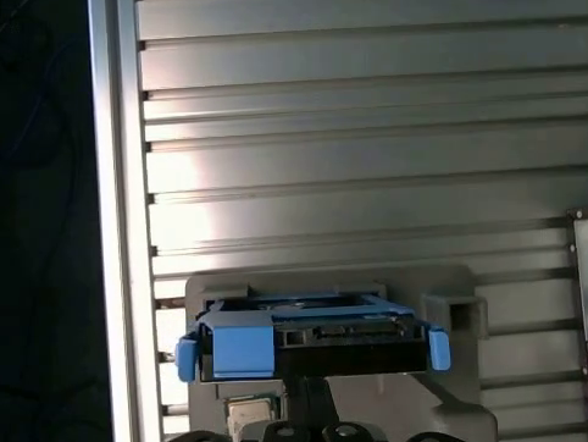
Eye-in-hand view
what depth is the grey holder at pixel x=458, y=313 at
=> 35.5 centimeters
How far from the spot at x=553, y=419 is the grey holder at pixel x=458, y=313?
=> 11.9 centimeters
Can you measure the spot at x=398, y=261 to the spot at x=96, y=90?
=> 26.4 centimeters
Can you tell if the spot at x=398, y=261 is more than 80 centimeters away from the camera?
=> no
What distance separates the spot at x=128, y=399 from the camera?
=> 35.3 centimeters
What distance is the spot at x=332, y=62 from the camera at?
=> 37.6 centimeters
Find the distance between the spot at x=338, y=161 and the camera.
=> 37.3 centimeters
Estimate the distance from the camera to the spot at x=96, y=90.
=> 35.9 centimeters
